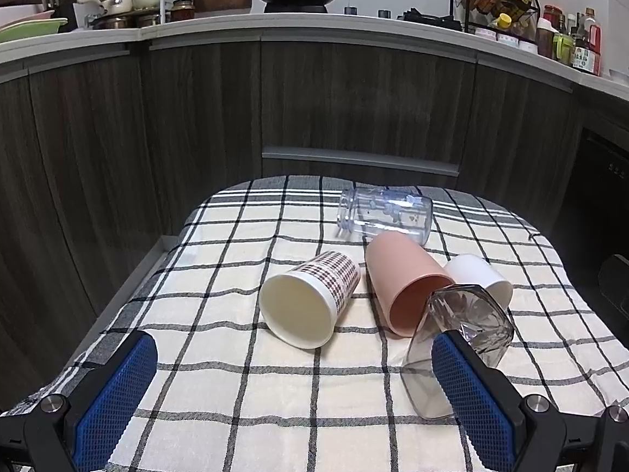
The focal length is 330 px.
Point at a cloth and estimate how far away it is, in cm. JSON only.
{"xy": [260, 454], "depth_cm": 20.0}
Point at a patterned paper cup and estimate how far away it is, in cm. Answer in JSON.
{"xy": [302, 302], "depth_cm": 27.2}
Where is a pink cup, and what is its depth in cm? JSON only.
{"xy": [405, 275], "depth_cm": 28.1}
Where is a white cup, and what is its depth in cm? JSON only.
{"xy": [466, 268], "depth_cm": 30.2}
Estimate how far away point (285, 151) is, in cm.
94.3
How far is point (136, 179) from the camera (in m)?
0.948
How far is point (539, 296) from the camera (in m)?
0.342
